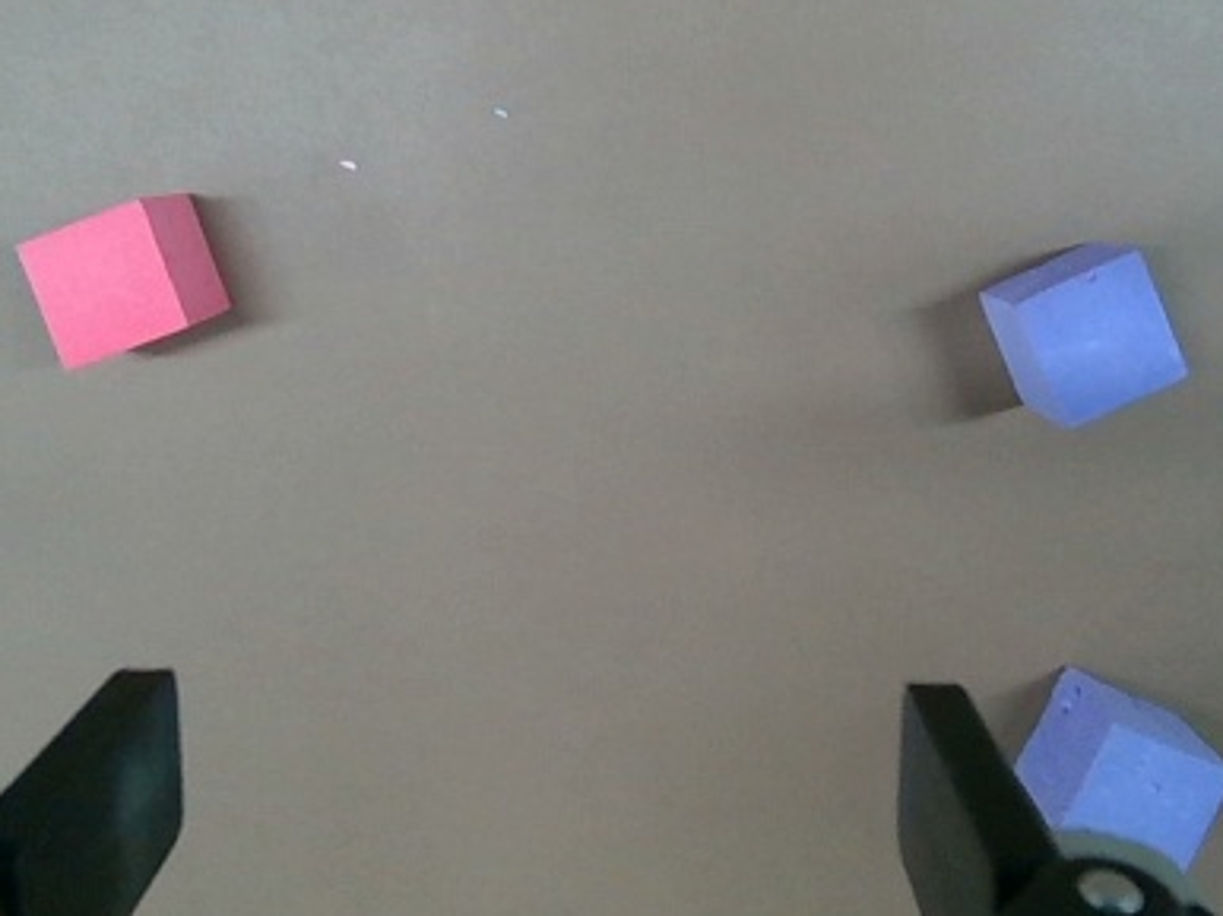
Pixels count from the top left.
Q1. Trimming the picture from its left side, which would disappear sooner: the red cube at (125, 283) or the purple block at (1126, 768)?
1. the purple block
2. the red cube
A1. 2.

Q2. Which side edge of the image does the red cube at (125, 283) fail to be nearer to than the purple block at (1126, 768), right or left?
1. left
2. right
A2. 2.

